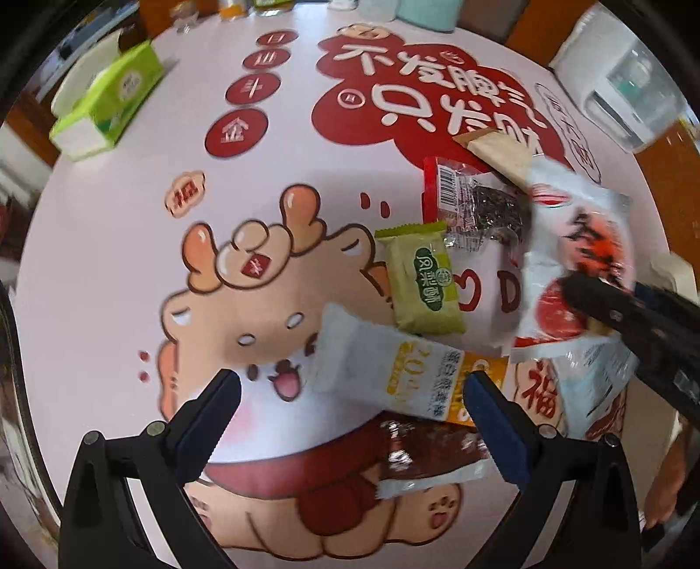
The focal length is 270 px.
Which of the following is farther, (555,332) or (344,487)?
(344,487)

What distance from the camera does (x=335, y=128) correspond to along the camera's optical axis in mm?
187

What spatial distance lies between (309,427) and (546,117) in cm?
46.5

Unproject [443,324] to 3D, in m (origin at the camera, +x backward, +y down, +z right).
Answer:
(-0.151, 0.016, 0.056)

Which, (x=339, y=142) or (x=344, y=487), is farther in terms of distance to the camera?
(x=339, y=142)

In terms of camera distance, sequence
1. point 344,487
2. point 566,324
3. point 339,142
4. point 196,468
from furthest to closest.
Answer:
point 339,142, point 344,487, point 566,324, point 196,468

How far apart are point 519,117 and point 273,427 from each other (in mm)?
403

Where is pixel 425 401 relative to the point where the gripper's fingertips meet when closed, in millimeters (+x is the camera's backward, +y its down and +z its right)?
(-5, 23, 43)

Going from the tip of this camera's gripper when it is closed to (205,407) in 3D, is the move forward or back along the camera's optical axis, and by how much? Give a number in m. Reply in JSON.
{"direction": "back", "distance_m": 0.051}

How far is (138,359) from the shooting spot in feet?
0.458

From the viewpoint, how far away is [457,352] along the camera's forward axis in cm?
14.1

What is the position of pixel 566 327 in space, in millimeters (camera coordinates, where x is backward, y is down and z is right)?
(-115, 18, 124)

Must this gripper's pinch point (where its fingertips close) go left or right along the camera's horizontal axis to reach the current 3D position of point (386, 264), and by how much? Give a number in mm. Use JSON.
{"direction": "right", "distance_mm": 25}

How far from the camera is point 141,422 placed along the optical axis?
0.131 m

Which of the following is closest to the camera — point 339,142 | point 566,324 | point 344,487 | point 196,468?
point 196,468

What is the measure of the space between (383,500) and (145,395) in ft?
0.575

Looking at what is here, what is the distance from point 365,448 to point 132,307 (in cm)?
18.4

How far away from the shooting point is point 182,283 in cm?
15.3

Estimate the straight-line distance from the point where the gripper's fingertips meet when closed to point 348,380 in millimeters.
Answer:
12

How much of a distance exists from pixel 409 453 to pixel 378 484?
0.027 m

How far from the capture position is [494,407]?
8.0 cm

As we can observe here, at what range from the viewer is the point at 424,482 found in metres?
0.129

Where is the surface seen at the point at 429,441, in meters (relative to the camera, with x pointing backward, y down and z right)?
(-0.141, 0.088, 0.049)

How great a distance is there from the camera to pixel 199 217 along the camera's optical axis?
16.2 centimetres

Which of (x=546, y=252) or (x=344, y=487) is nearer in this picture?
(x=546, y=252)

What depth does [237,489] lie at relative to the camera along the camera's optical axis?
0.132m

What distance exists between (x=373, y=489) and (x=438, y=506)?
55 mm
